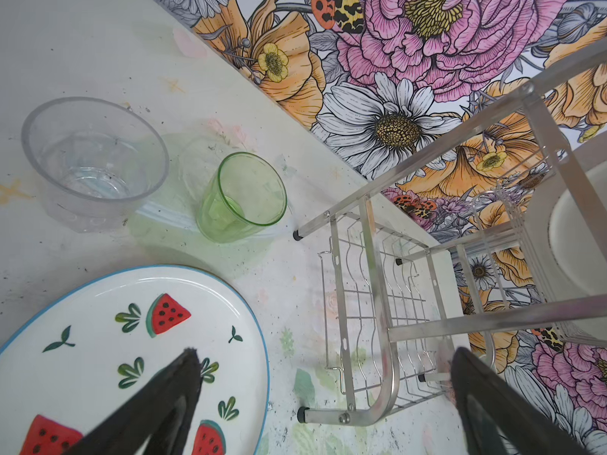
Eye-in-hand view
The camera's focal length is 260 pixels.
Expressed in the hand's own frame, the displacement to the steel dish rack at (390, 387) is 2.4 in to the right, 5.9 in down and 3.3 in forward.
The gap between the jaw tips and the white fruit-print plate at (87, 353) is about 8.5 in.
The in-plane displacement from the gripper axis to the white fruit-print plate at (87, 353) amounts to 7.2 in to the left and 3.4 in down.
